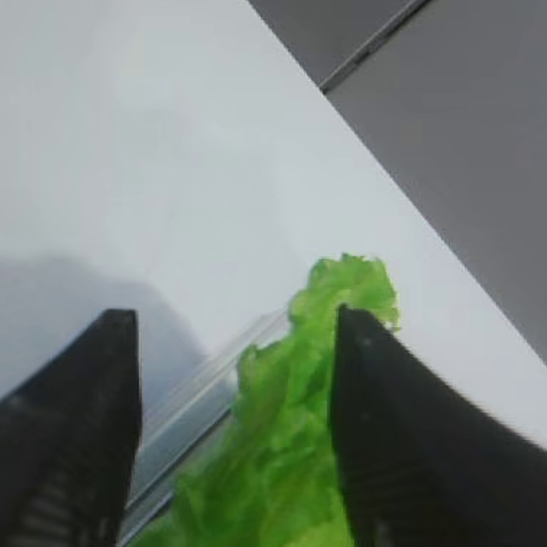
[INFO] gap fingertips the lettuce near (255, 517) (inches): 1.2
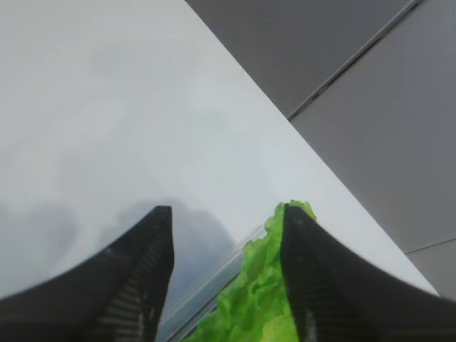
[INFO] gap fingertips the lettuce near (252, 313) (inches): 2.0
